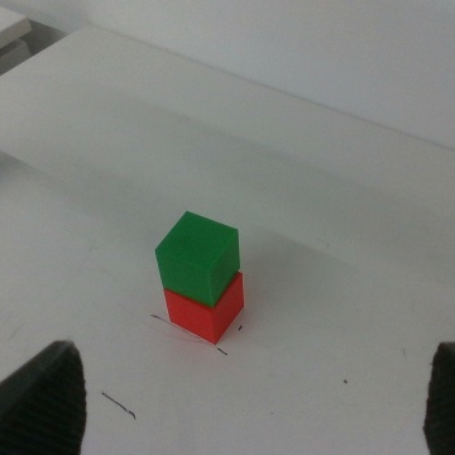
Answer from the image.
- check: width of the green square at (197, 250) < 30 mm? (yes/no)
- No.
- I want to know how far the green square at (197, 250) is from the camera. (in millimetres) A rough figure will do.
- 455 mm.
